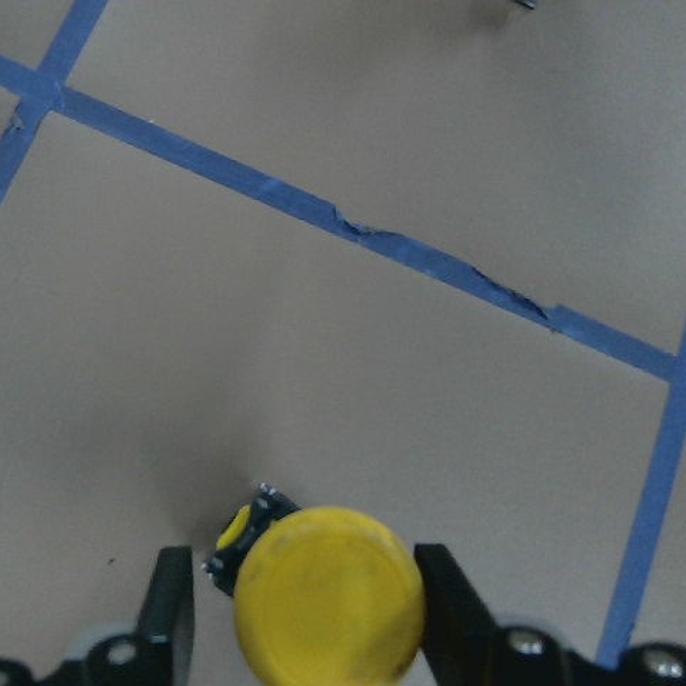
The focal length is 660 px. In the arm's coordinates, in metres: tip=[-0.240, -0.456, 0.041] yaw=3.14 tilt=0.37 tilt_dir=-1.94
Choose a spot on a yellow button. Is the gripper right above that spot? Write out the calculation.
Yellow button: pixel (329, 592)
Spot straight below the gripper: (301, 582)
Gap right in the picture: about 0.002 m
Gap up in the picture: about 0.000 m
Picture right, in the arm's axes = (cos(yaw), sin(yaw)) = (cos(3.14), sin(3.14)) = (-1.000, 0.002)
Picture up, in the arm's axes = (-sin(yaw), cos(yaw)) = (-0.002, -1.000)
Move = gap right * picture right + gap up * picture up = 0.002 * (-1.000, 0.002) + 0.000 * (-0.002, -1.000) = (-0.002, 0.000) m
Goal = tip + move = (-0.240, -0.456) + (-0.002, 0.000) = (-0.242, -0.456) m
Length of the move = sqrt((-0.002)^2 + 0.000^2) = 0.002 m
Lined up (within 0.02 m)? 0.002 < 0.02, so yes
